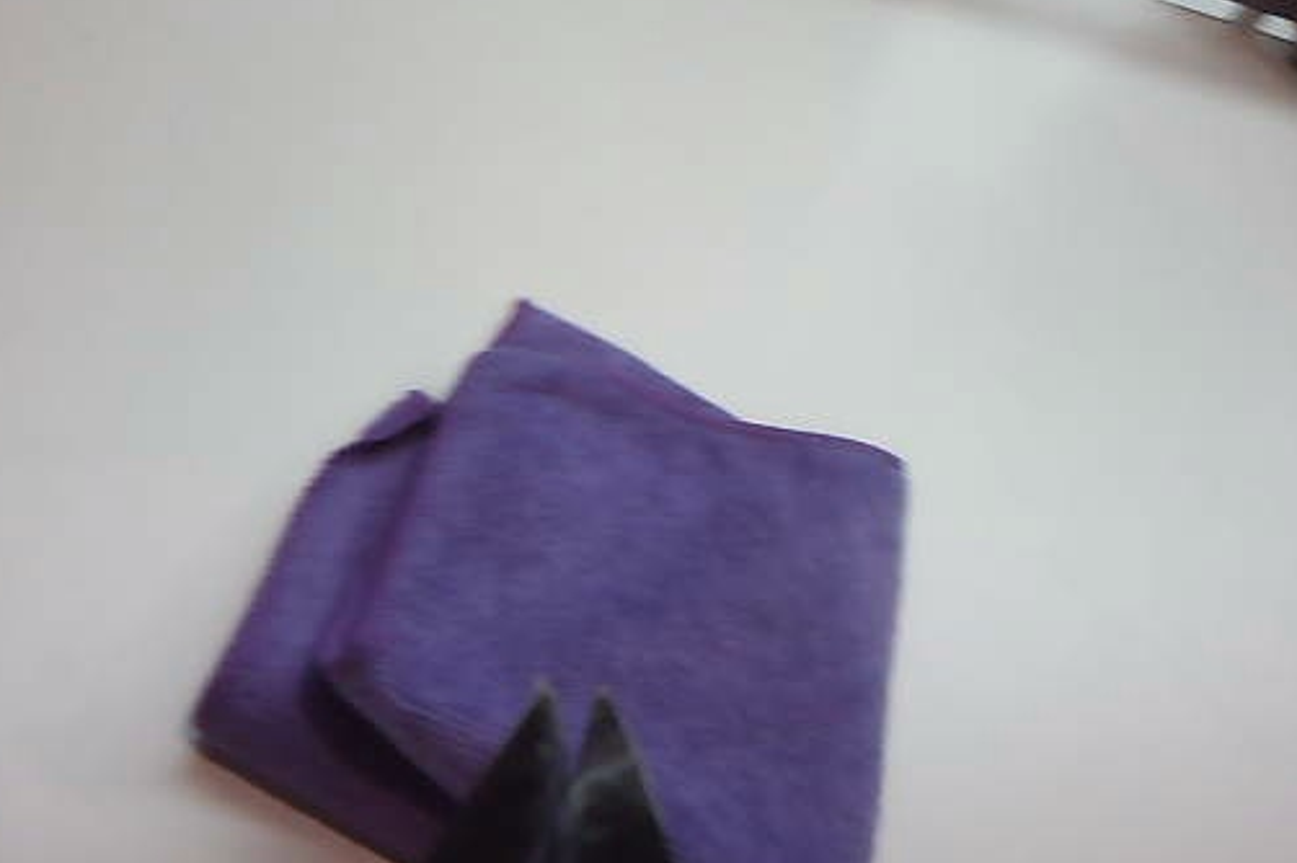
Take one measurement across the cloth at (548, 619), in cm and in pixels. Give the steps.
Physical size ≈ 15.8 cm
Endpoints: (293, 513), (880, 757)
Size in pixels = √((880 − 293)² + (757 − 513)²) = 636 px
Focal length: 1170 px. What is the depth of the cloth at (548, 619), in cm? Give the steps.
Depth = focal length × physical size / size in pixels = 1170 × 15.8 / 636 = 29.1 cm
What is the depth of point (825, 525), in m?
0.34
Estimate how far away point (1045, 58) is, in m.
0.72
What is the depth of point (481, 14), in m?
0.50
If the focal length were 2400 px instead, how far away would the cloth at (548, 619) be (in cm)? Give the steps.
Depth = focal length × physical size / size in pixels = 2400 × 15.8 / 636 = 59.6 cm
